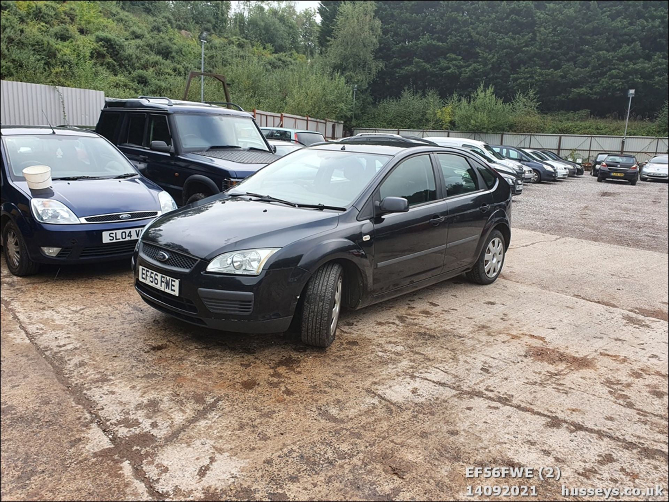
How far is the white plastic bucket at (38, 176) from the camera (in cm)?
448.0
